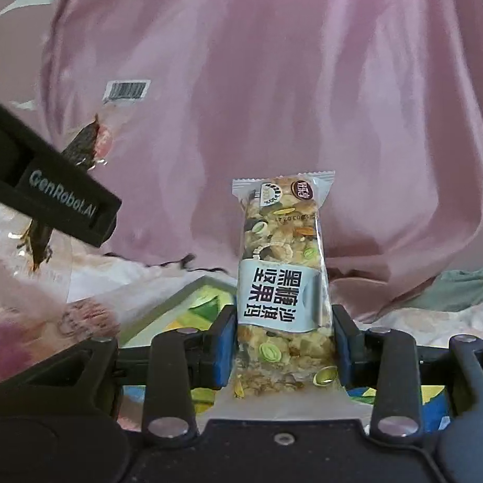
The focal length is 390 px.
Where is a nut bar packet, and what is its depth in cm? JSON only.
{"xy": [286, 347], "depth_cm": 12.1}
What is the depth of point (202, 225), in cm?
73.3
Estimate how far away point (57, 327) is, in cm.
32.7
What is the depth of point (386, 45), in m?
0.606
